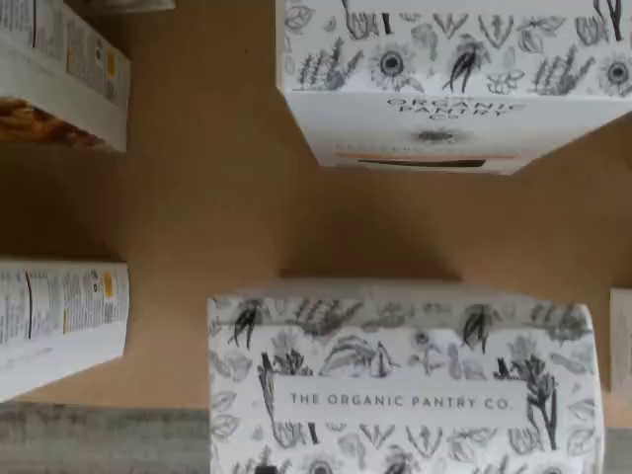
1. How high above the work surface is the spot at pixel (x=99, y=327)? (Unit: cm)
approximately 4.6 cm
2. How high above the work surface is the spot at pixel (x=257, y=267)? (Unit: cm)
approximately 0.0 cm
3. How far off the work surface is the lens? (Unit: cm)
approximately 37.2 cm
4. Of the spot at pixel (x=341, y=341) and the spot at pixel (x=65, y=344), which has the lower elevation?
the spot at pixel (x=65, y=344)
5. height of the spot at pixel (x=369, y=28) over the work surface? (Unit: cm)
approximately 18.6 cm
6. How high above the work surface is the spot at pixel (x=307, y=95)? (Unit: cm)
approximately 17.7 cm
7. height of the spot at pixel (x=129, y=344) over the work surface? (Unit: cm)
approximately 0.0 cm
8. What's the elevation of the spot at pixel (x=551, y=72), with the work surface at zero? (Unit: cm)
approximately 18.4 cm
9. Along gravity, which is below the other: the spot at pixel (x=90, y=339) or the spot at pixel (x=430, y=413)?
the spot at pixel (x=90, y=339)
